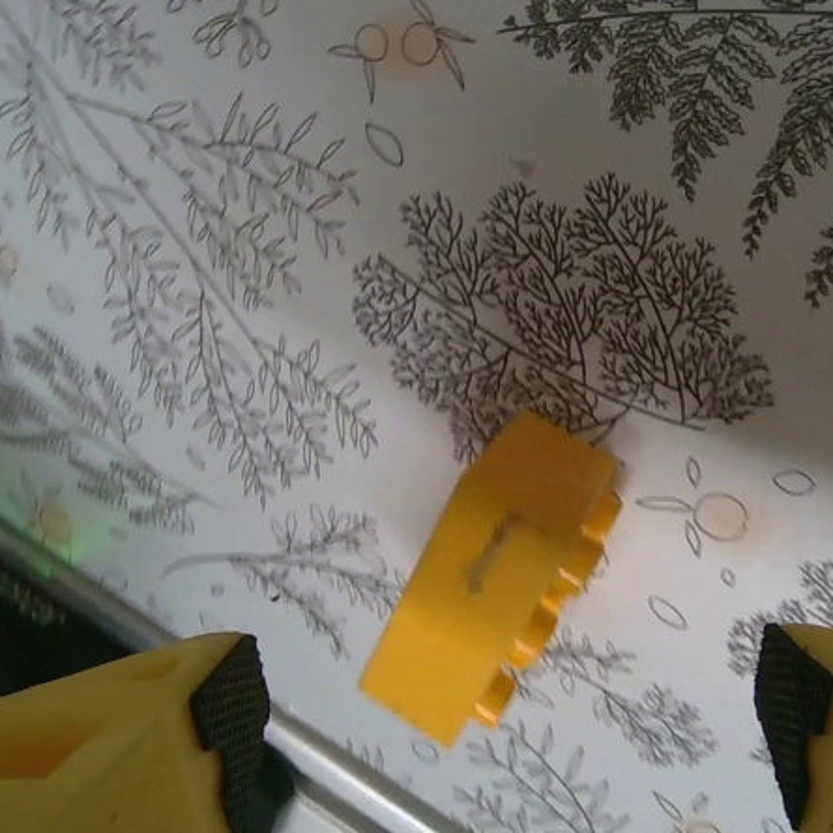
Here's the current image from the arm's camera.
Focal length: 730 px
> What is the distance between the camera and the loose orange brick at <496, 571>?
Roughly 10.8cm
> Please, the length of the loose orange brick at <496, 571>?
Roughly 5.5cm
